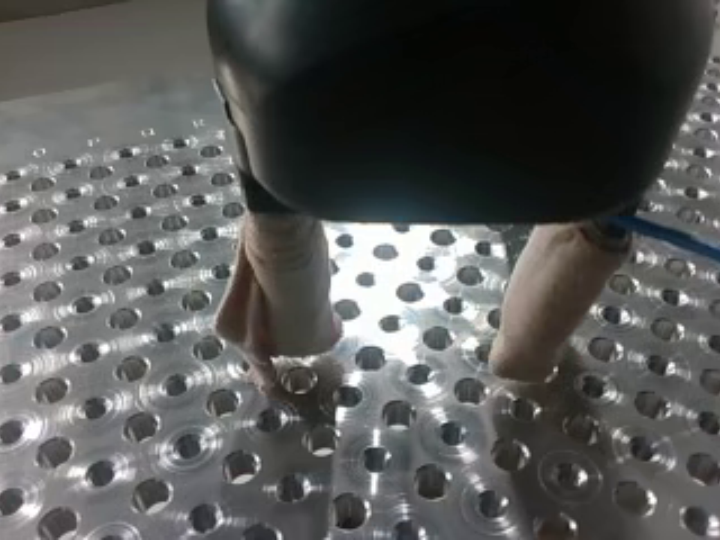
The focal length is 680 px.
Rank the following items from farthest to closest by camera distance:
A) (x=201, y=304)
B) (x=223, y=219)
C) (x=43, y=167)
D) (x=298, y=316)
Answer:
(x=43, y=167)
(x=223, y=219)
(x=201, y=304)
(x=298, y=316)

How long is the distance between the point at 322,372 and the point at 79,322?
0.072 meters

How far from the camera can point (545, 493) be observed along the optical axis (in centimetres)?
15.0

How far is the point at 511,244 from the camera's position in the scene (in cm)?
21.7

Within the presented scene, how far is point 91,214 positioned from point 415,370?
0.413 ft

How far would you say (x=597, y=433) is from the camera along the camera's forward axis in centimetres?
16.2

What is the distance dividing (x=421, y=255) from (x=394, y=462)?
75 millimetres

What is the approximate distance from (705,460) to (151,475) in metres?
0.128

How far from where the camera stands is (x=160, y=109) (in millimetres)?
286

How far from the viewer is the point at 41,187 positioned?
245 mm

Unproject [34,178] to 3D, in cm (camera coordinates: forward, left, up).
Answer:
(24.9, 11.5, 3.2)

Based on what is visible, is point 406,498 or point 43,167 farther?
point 43,167

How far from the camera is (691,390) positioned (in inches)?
6.71

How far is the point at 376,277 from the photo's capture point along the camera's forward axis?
0.677ft

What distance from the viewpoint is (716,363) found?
177 mm

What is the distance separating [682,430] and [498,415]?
4.4cm

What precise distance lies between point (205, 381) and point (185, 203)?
80mm

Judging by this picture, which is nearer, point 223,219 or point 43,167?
point 223,219

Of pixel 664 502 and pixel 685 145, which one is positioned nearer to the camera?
pixel 664 502

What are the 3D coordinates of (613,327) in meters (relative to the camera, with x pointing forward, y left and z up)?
(0.188, -0.071, -0.016)

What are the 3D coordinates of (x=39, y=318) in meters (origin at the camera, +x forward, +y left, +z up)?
(0.198, 0.091, -0.014)

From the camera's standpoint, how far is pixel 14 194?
0.242 metres

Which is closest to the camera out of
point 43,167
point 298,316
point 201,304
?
point 298,316
